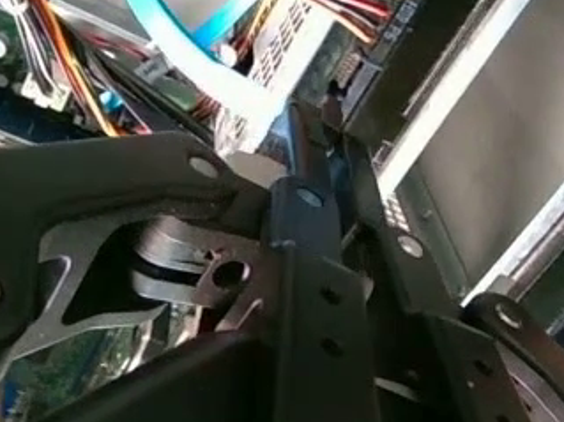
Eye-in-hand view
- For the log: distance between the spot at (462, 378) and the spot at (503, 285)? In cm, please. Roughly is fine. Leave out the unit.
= 12
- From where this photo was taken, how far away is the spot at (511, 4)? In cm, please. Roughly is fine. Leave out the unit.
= 17
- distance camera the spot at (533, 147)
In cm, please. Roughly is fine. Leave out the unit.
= 25
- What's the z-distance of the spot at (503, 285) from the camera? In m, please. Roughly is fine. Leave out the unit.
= 0.20
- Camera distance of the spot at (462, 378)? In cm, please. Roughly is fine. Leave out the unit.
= 9
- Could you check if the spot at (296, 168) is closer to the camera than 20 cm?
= Yes.
